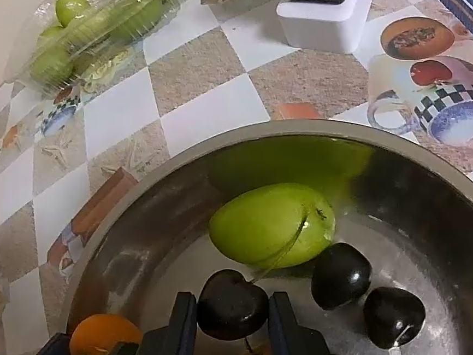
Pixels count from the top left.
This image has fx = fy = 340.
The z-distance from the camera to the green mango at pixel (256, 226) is 13.7 cm.
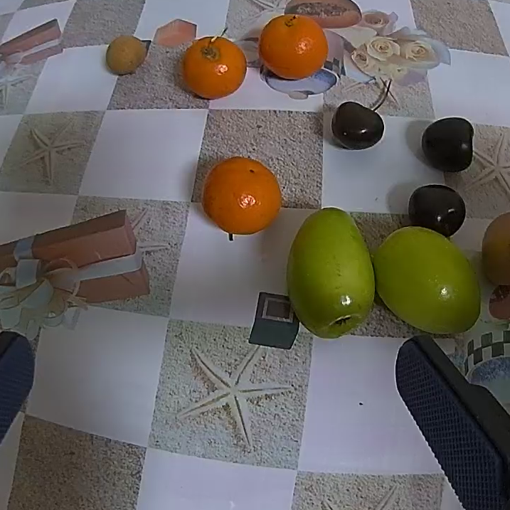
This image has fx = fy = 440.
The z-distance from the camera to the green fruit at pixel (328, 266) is 16.3 cm.
